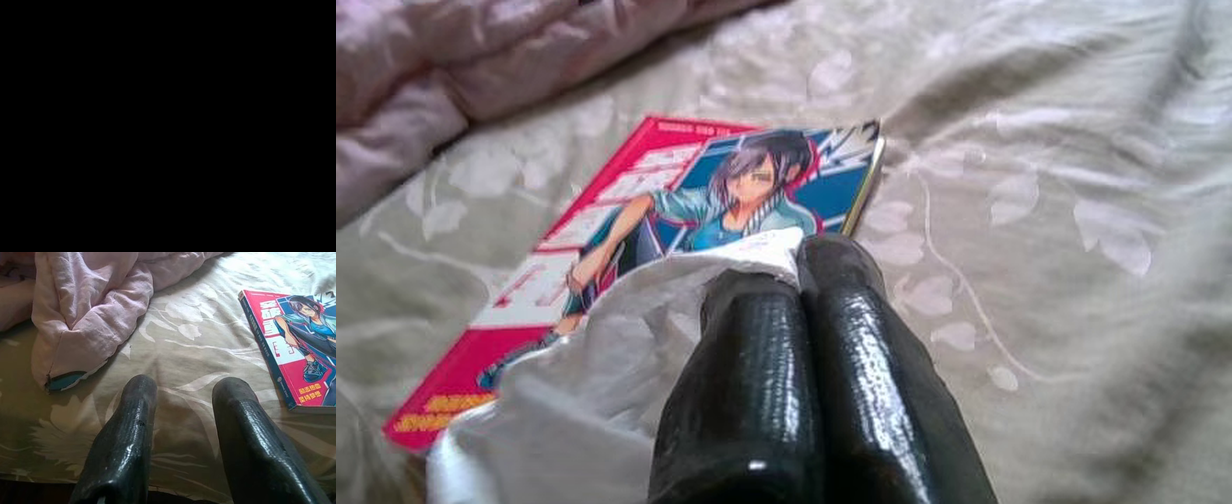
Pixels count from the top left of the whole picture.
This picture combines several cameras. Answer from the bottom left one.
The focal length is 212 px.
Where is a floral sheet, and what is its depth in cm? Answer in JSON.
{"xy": [183, 346], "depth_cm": 24.3}
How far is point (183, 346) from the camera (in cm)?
24.3
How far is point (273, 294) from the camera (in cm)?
32.2
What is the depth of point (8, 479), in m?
0.33
